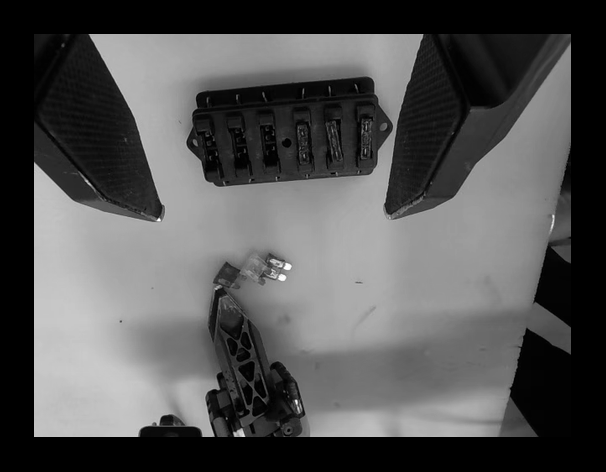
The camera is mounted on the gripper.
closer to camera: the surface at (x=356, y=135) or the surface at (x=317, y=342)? surface at (x=356, y=135)
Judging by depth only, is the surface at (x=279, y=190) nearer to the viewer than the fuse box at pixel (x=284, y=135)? No.
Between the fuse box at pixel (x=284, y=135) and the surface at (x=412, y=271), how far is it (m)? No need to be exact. 0.13
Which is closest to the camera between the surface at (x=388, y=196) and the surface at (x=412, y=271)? surface at (x=388, y=196)
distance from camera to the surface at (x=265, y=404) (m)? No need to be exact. 0.23
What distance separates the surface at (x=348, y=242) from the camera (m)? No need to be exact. 0.21
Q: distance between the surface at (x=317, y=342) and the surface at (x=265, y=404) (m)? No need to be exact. 0.06
